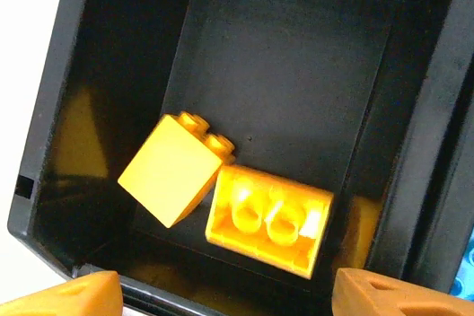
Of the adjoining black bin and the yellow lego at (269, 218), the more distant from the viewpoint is the adjoining black bin.
